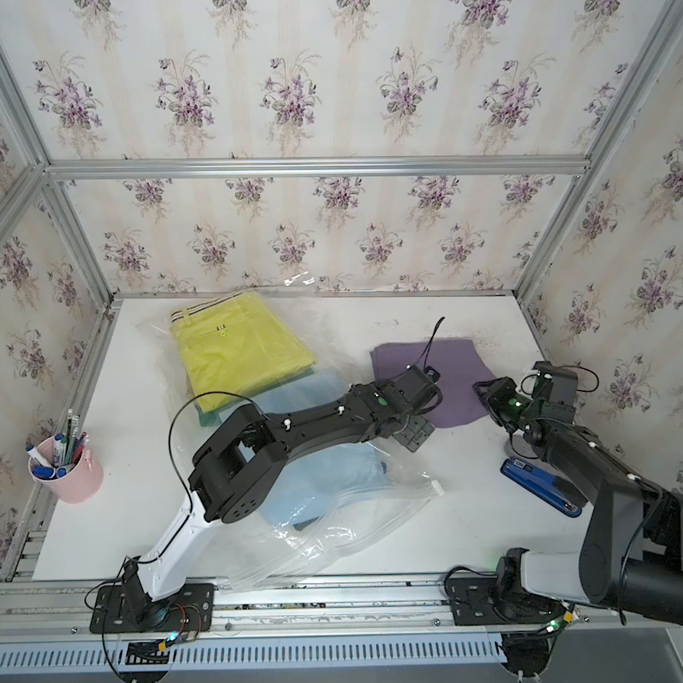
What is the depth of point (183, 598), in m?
0.747
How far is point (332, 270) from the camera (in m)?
1.208
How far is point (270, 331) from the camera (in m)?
1.003
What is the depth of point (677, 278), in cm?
79.2
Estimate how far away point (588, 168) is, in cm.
96.6
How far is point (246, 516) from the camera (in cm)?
56.9
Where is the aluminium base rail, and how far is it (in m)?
(374, 624), 0.740 m
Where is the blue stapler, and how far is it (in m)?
(541, 486), 0.871 m
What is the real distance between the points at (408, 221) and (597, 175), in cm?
41.5
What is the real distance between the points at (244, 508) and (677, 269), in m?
0.856
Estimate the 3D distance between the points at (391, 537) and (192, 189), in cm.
86.1
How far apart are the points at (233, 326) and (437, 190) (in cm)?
59.0
